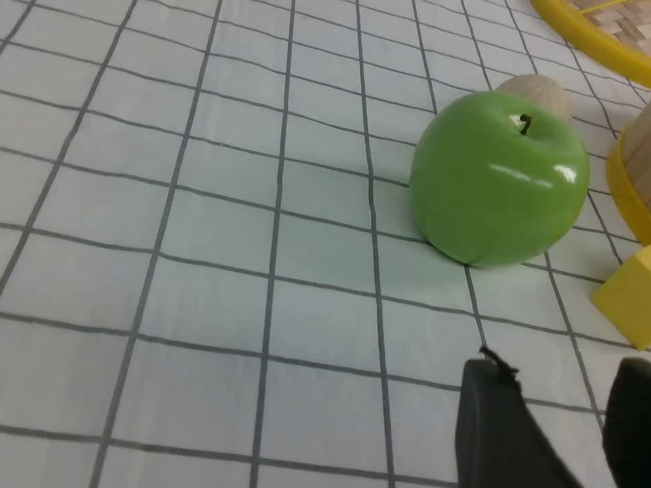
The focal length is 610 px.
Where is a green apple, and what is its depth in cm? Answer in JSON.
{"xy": [500, 168], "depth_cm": 25.5}
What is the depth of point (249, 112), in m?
0.329
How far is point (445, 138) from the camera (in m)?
0.268
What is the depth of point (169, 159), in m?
0.286
